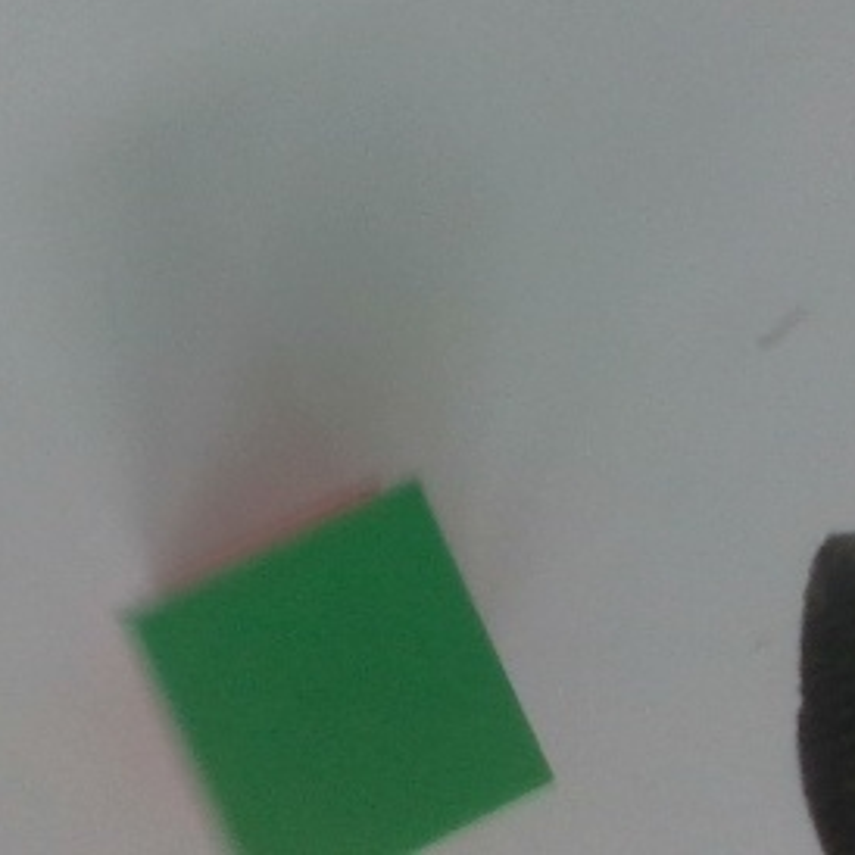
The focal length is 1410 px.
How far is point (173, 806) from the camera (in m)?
0.299
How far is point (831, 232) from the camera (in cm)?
33.2
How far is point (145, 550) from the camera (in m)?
0.307
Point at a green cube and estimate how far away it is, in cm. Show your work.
Location: (332, 678)
Edges: (198, 763), (485, 632)
Size in the image = sqrt((485 - 198)**2 + (763 - 632)**2) = 315 px
True size ~ 4.5 cm
Depth = focal length * true size / size in the image = 1410 * 4.5 / 315 = 20.1 cm
